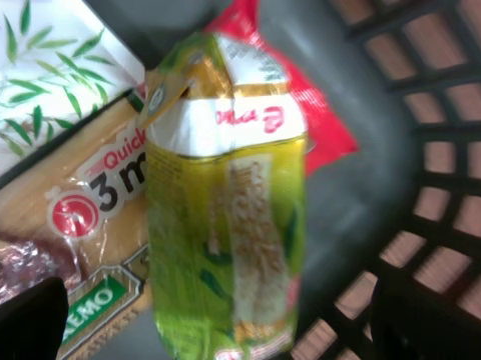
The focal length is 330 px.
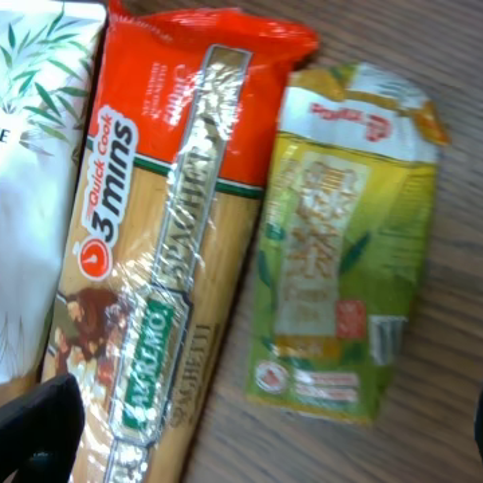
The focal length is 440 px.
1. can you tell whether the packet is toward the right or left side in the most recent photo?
right
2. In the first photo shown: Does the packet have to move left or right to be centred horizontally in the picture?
right
